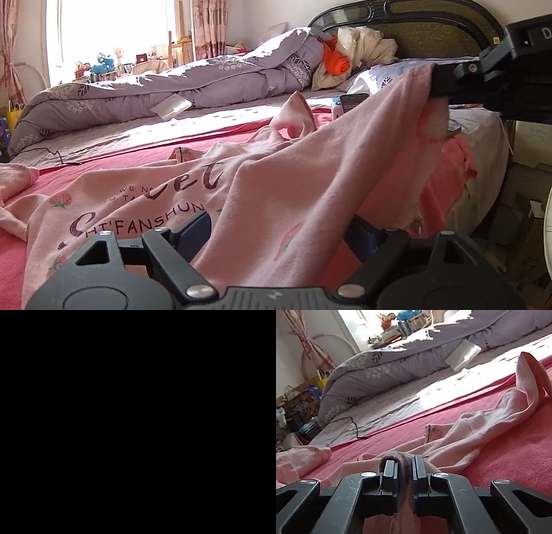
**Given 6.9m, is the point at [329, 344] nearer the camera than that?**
Yes.

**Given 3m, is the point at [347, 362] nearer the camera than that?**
Yes.

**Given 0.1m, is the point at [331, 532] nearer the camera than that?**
Yes.

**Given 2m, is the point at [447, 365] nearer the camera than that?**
Yes.

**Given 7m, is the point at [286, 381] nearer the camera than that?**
Yes.

